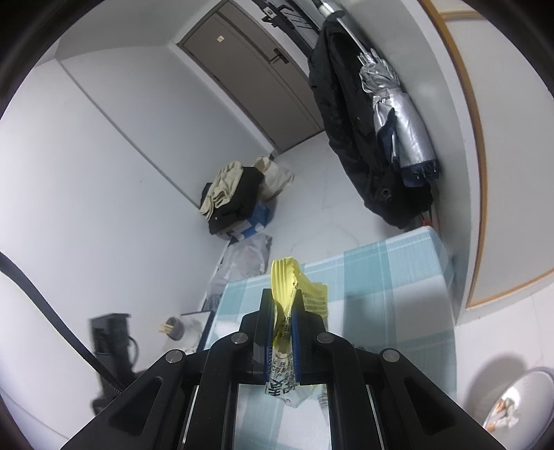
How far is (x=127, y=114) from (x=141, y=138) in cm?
26.1

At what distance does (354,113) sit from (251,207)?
103.1cm

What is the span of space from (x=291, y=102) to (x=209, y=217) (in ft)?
5.332

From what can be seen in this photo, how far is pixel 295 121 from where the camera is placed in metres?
2.171

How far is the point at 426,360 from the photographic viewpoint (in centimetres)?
15.9

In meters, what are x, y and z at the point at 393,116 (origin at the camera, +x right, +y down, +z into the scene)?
(0.156, -0.173, 0.232)

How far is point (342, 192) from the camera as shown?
1198 mm

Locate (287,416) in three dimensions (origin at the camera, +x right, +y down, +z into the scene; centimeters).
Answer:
(0.8, 23.1, 21.0)

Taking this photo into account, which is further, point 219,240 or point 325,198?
point 219,240

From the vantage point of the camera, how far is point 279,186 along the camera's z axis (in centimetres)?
166.7

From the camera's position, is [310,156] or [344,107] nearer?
[344,107]

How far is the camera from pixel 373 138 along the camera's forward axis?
31.0 centimetres

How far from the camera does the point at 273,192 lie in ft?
5.438

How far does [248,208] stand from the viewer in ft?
4.149

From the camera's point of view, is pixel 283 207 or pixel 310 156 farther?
pixel 310 156

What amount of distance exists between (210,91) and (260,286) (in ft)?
7.947

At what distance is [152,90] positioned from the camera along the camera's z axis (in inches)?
48.80

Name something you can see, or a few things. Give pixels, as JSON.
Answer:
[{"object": "yellow snack bag", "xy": [287, 294]}]
